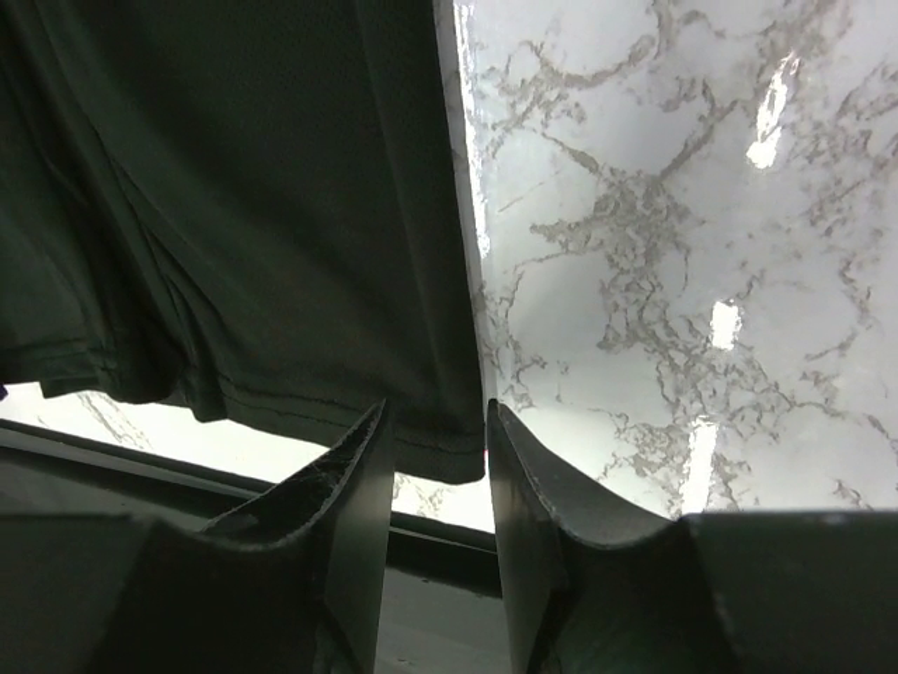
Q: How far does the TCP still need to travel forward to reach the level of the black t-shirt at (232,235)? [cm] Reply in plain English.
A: Along where the gripper points, the separation between its tips and the black t-shirt at (232,235) is 4.6 centimeters.
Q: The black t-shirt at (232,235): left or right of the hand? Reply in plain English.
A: The lateral correction needed for the black t-shirt at (232,235) is to the left.
